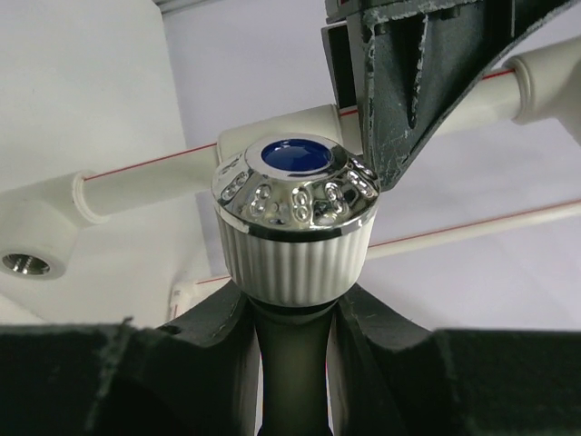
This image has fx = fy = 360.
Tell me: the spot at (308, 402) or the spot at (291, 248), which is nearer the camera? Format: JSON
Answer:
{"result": "spot at (291, 248)"}
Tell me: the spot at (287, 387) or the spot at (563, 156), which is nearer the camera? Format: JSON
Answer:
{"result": "spot at (287, 387)"}
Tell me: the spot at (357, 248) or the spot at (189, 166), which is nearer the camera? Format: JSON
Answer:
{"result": "spot at (357, 248)"}
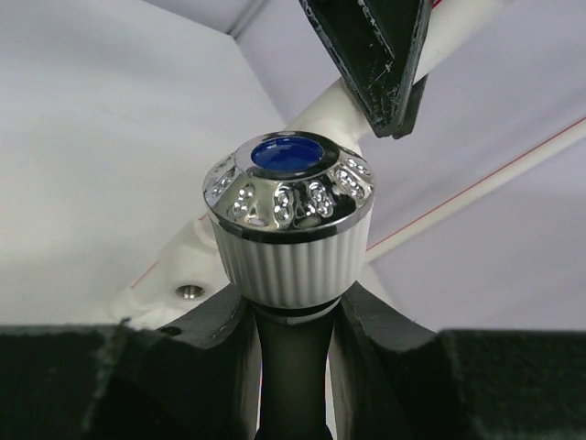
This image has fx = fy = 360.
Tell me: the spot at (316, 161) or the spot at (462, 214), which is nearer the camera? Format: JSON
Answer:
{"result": "spot at (316, 161)"}
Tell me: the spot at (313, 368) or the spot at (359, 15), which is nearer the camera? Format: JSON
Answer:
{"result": "spot at (313, 368)"}
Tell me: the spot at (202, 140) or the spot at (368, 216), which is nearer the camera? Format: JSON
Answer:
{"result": "spot at (368, 216)"}
